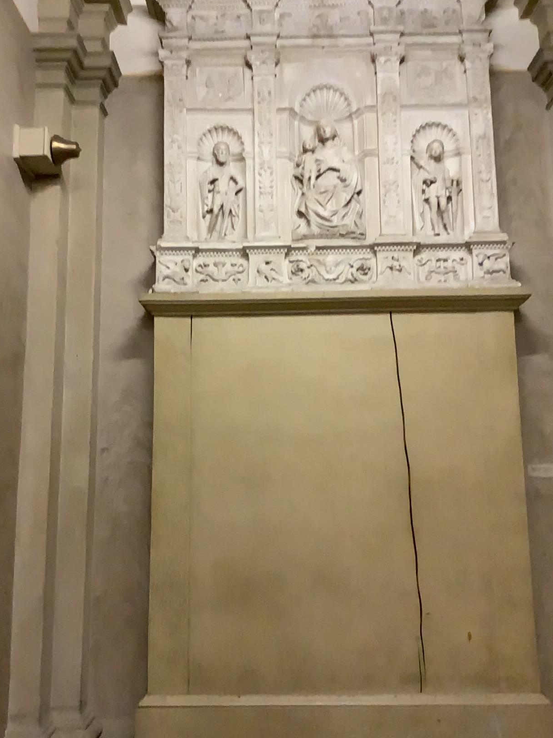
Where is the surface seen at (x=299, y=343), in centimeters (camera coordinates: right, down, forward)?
(14, -15, 431)

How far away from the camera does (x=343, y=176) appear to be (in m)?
4.52

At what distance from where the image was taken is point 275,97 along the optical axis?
462cm

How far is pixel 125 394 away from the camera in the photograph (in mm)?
4533

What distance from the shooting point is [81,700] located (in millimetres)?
4143

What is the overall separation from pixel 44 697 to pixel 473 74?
14.8 ft

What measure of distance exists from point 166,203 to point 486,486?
254 cm

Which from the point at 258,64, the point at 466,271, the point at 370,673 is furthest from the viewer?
the point at 258,64

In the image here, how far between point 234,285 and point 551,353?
1.99m

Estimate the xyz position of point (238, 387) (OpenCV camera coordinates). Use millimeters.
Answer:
(-225, 109, 4274)

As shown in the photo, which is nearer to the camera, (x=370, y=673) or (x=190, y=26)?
(x=370, y=673)

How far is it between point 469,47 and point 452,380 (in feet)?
7.25

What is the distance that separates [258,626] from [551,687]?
5.70ft

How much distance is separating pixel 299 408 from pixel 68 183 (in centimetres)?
202

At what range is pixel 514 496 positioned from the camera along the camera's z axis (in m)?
4.23

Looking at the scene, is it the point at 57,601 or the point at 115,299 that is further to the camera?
the point at 115,299

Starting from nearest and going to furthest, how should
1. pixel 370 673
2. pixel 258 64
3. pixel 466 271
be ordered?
pixel 370 673 → pixel 466 271 → pixel 258 64

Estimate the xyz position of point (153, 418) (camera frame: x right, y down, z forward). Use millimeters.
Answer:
(-729, 291, 4290)

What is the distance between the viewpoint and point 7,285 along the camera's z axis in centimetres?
380

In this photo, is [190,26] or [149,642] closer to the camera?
[149,642]

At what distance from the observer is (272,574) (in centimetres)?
411

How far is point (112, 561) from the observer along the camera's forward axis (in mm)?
4358

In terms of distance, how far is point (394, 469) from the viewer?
13.8ft
